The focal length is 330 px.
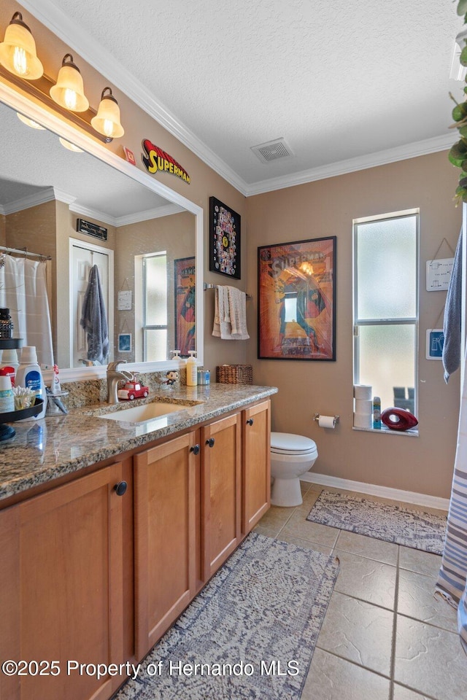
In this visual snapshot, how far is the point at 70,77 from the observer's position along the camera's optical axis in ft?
4.50

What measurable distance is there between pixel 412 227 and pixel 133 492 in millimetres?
2617

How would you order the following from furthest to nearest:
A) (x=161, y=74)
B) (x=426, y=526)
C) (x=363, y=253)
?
1. (x=363, y=253)
2. (x=426, y=526)
3. (x=161, y=74)

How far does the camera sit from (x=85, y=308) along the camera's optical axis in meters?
1.60

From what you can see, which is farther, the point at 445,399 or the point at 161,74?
the point at 445,399

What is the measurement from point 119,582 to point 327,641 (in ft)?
2.96

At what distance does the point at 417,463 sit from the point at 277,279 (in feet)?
6.06

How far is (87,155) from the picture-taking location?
5.17 ft

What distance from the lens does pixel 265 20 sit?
4.91ft

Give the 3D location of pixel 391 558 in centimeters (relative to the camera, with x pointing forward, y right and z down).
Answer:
(182, 88, 116)

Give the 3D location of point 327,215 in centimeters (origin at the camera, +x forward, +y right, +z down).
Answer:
(273, 79, -112)

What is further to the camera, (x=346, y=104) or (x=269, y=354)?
(x=269, y=354)

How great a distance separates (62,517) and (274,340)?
2313mm

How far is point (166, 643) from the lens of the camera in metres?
1.30

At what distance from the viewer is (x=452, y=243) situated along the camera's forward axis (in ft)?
7.57

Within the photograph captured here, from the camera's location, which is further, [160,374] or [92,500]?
[160,374]

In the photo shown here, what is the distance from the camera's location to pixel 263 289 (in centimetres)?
303

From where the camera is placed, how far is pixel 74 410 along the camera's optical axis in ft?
4.92

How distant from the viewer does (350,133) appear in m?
2.30

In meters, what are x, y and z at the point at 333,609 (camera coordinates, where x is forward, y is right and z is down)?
(1.47, 0.45, 1.17)

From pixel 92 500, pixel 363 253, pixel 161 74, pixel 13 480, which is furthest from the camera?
pixel 363 253

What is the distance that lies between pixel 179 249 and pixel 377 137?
163cm

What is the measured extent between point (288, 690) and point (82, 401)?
139 cm
